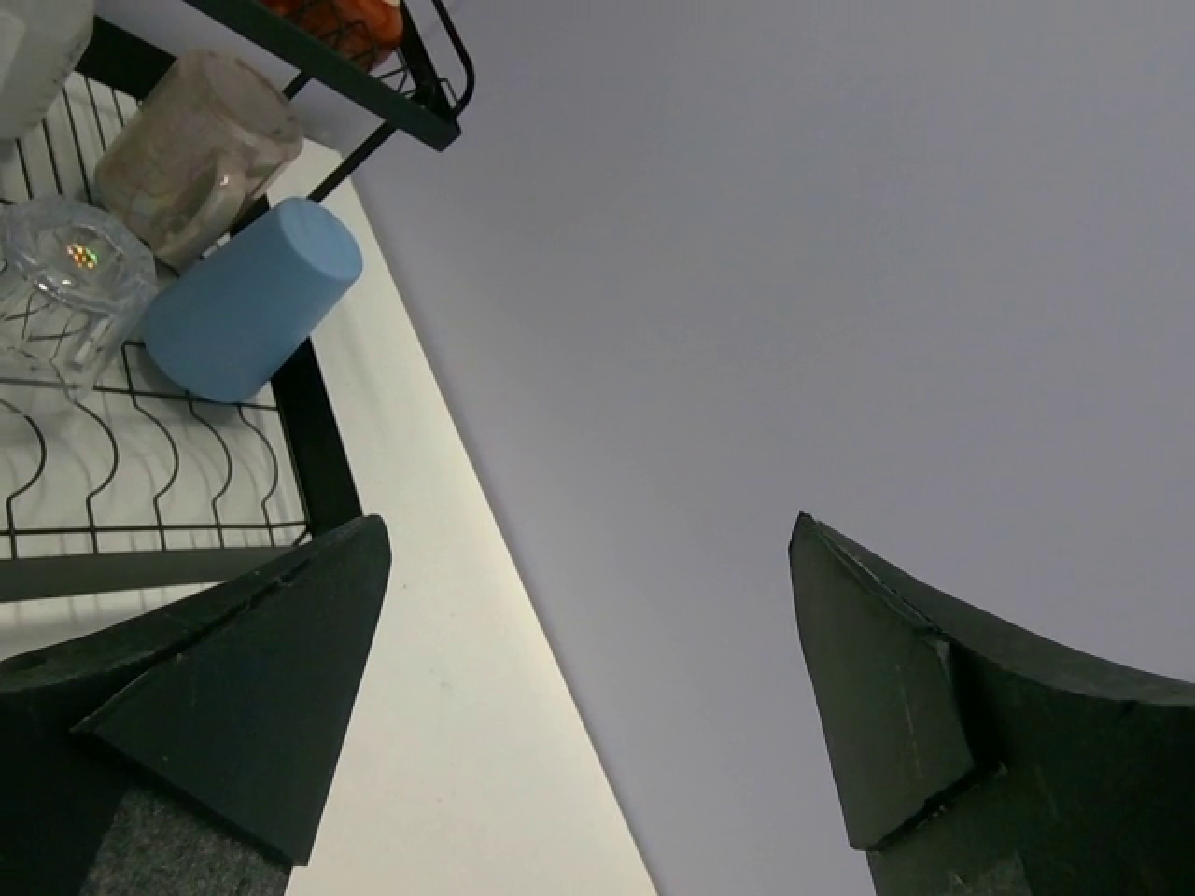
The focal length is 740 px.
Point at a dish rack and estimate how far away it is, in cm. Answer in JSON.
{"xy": [146, 486], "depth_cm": 42.8}
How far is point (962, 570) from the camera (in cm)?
53.5
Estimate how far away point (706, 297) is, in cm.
62.6
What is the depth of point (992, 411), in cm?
52.6
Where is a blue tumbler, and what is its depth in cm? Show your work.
Pixel: (221, 331)
Edge pixels: (173, 380), (335, 217)
Apparent size = sqrt((335 - 173)^2 + (380 - 217)^2) = 230 px
Physical size ≈ 14.6 cm
Depth = focal length * physical size / apparent size = 740 * 14.6 / 230 = 47.0 cm
